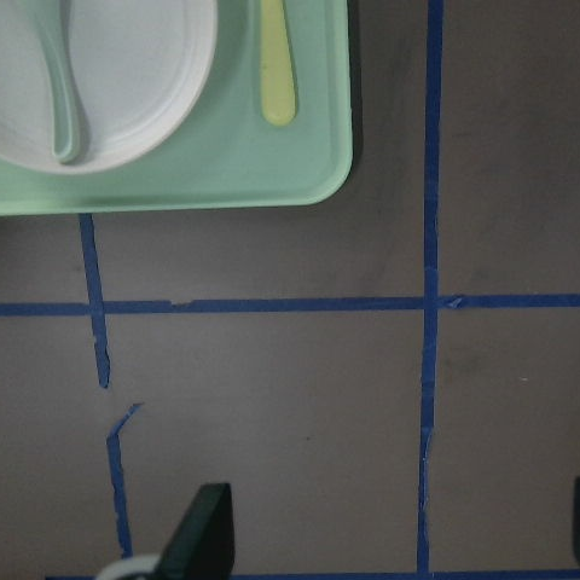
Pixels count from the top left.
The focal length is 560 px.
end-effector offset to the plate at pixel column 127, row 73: 165 mm left, 179 mm up and 225 mm forward
